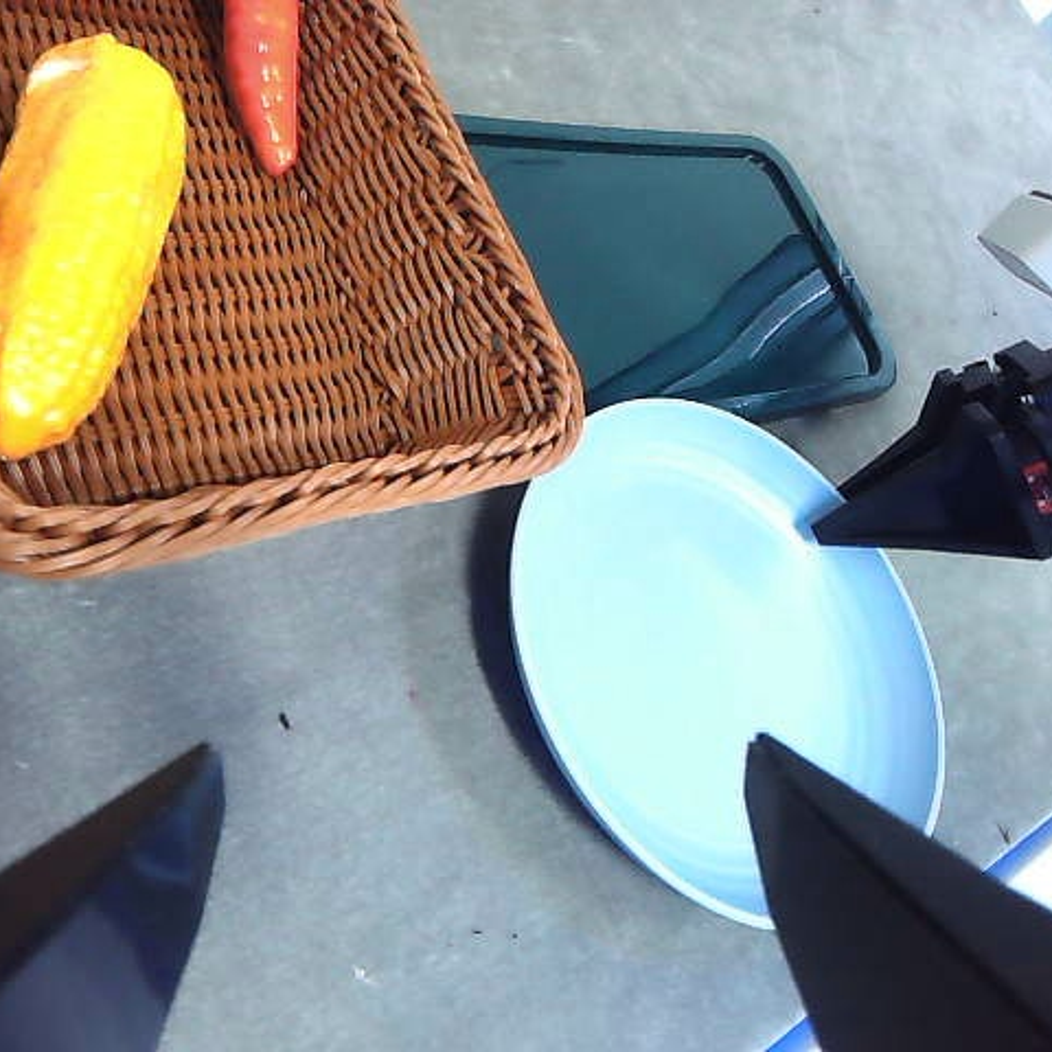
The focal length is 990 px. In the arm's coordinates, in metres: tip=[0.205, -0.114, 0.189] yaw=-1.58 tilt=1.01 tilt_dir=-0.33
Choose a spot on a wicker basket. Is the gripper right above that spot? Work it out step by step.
Wicker basket: at (347, 349)
Spot straight below the gripper: (186, 982)
Error right in the image: about 0.020 m
Error up in the image: about 0.208 m
Image right, in the arm's axes = (cos(yaw), sin(yaw)) = (cos(-1.58), sin(-1.58)) = (-0.009, -1.000)
Image up, in the arm's axes = (-sin(yaw), cos(yaw)) = (1.000, -0.009)
Move = error right * image right + error up * image up = 0.020 * (-0.009, -1.000) + 0.208 * (1.000, -0.009) = (0.208, -0.022) m
Goal = tip + move = (0.205, -0.114) + (0.208, -0.022) = (0.413, -0.136) m
Distance to move = sqrt(0.208^2 + (-0.022)^2) = 0.209 m
Lined up (within 0.02 m)? 0.209 >= 0.02, so no
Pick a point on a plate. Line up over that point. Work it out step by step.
Plate: at (687, 623)
Spot straight below the gripper: (186, 982)
Error right in the image: about 0.171 m
Error up in the image: about 0.138 m
Image right, in the arm's axes = (cos(yaw), sin(yaw)) = (cos(-1.58), sin(-1.58)) = (-0.009, -1.000)
Image up, in the arm's axes = (-sin(yaw), cos(yaw)) = (1.000, -0.009)
Move = error right * image right + error up * image up = 0.171 * (-0.009, -1.000) + 0.138 * (1.000, -0.009) = (0.136, -0.172) m
Goal = tip + move = (0.205, -0.114) + (0.136, -0.172) = (0.341, -0.286) m
Distance to move = sqrt(0.136^2 + (-0.172)^2) = 0.219 m
Lined up already (within 0.02 m)? 0.219 >= 0.02, so no
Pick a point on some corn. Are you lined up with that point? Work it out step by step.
Corn: at (84, 198)
Spot straight below the gripper: (186, 982)
Error right in the image: about -0.072 m
Error up in the image: about 0.182 m
Image right, in the arm's axes = (cos(yaw), sin(yaw)) = (cos(-1.58), sin(-1.58)) = (-0.009, -1.000)
Image up, in the arm's axes = (-sin(yaw), cos(yaw)) = (1.000, -0.009)
Move = error right * image right + error up * image up = -0.072 * (-0.009, -1.000) + 0.182 * (1.000, -0.009) = (0.183, 0.070) m
Goal = tip + move = (0.205, -0.114) + (0.183, 0.070) = (0.388, -0.044) m
Distance to move = sqrt(0.183^2 + 0.070^2) = 0.196 m
Lined up (within 0.02 m)? 0.196 >= 0.02, so no
